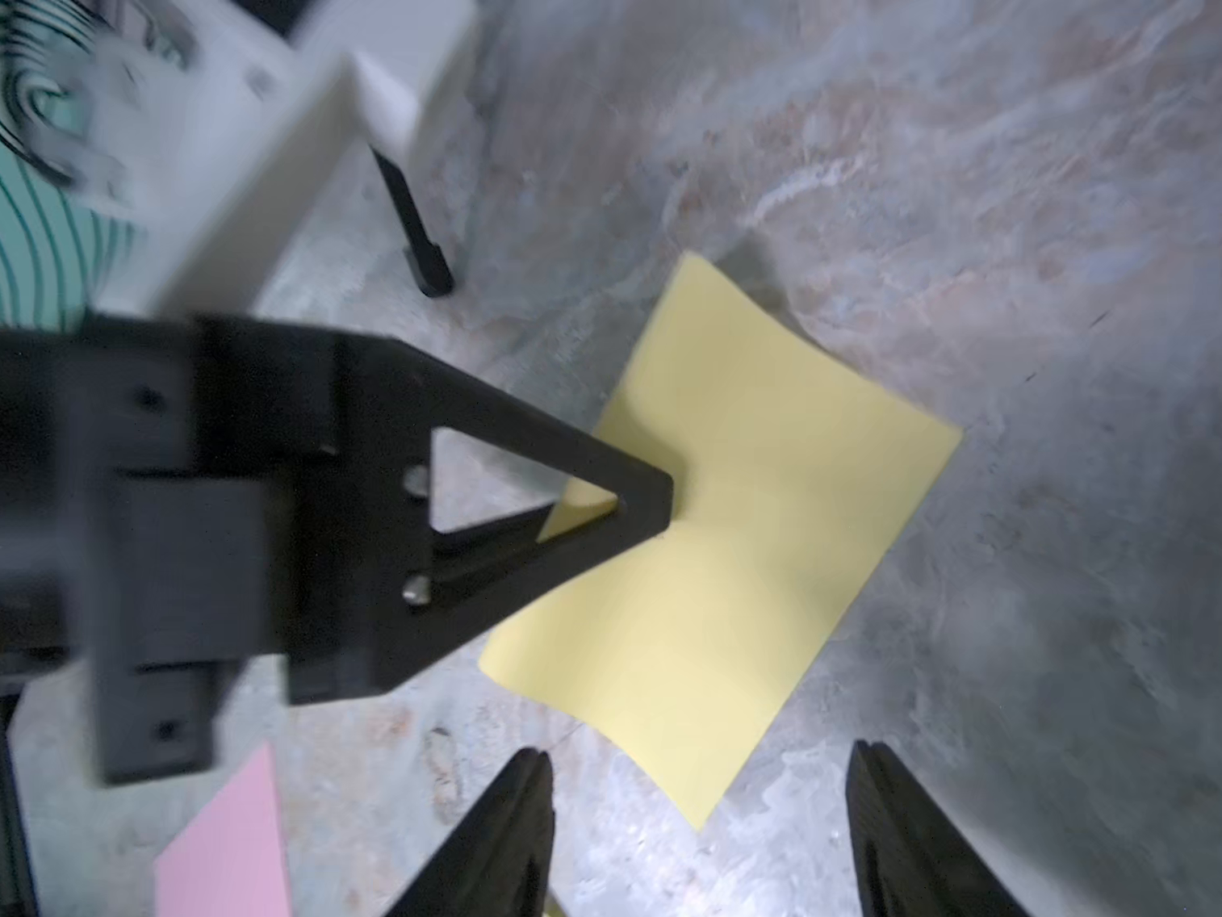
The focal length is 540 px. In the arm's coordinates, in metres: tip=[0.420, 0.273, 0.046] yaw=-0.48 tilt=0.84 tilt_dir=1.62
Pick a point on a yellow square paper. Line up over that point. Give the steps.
Yellow square paper: pixel (673, 647)
Where the gripper would land: (783, 740)
Offset right in the picture: about -0.032 m
Offset up in the picture: about 0.020 m
Picture right, in the arm's axes = (cos(yaw), sin(yaw)) = (cos(-0.48), sin(-0.48)) = (0.887, -0.462)
Picture up, in the arm's axes = (-sin(yaw), cos(yaw)) = (0.462, 0.887)
Move = offset right * picture right + offset up * picture up = -0.032 * (0.887, -0.462) + 0.020 * (0.462, 0.887) = (-0.019, 0.033) m
New position = tip + move = (0.420, 0.273) + (-0.019, 0.033) = (0.401, 0.306) m
Length of the move = sqrt((-0.019)^2 + 0.033^2) = 0.038 m
Lined up before the move (within 0.02 m)? 0.038 >= 0.02, so no
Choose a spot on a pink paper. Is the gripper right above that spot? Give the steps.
Pink paper: pixel (221, 879)
Where the gripper would land: (783, 740)
Offset right in the picture: about -0.276 m
Offset up in the picture: about -0.085 m
Picture right, in the arm's axes = (cos(yaw), sin(yaw)) = (cos(-0.48), sin(-0.48)) = (0.887, -0.462)
Picture up, in the arm's axes = (-sin(yaw), cos(yaw)) = (0.462, 0.887)
Move = offset right * picture right + offset up * picture up = -0.276 * (0.887, -0.462) + (-0.085) * (0.462, 0.887) = (-0.284, 0.052) m
New position = tip + move = (0.420, 0.273) + (-0.284, 0.052) = (0.136, 0.325) m
Length of the move = sqrt((-0.284)^2 + 0.052^2) = 0.289 m
Lined up (within 0.02 m)? 0.289 >= 0.02, so no
